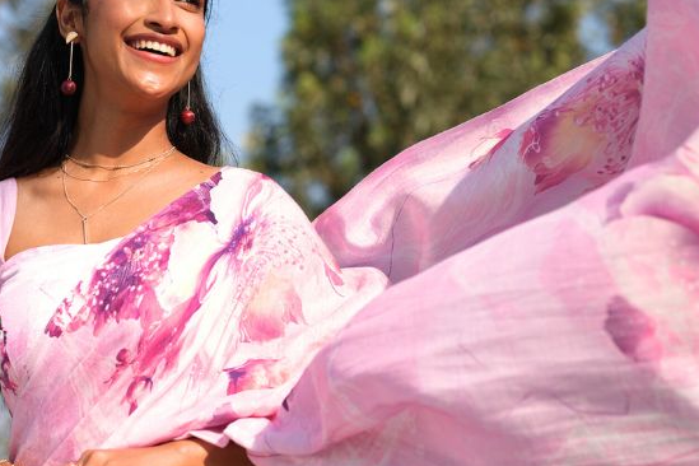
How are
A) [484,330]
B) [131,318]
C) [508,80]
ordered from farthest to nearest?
[508,80], [131,318], [484,330]

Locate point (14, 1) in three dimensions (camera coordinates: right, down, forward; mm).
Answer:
(-3362, -2321, 13813)

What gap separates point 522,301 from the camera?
1.85 metres

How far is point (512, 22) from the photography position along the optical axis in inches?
481

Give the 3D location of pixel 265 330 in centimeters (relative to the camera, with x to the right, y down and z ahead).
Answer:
(-14, 16, 226)

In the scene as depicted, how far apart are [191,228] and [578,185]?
0.66 meters

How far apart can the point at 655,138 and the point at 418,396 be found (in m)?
0.50

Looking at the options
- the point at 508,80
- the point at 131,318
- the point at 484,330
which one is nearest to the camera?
the point at 484,330

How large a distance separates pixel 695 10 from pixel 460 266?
0.48m

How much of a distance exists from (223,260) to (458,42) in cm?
980

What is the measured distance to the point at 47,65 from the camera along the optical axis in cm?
270

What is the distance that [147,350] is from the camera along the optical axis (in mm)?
2202

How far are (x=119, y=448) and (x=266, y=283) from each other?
359 mm

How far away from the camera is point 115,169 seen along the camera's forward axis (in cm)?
252

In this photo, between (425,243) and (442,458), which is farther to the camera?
(425,243)

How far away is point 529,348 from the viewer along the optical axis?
1842 millimetres

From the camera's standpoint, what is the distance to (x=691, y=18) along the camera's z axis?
1929mm

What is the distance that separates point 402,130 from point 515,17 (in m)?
1.61

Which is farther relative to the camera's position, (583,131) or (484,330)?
(583,131)

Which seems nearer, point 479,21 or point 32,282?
point 32,282

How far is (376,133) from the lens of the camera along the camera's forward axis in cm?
1123

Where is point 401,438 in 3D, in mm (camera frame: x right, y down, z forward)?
(77, 303, 2049)

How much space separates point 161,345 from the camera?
2.20 meters
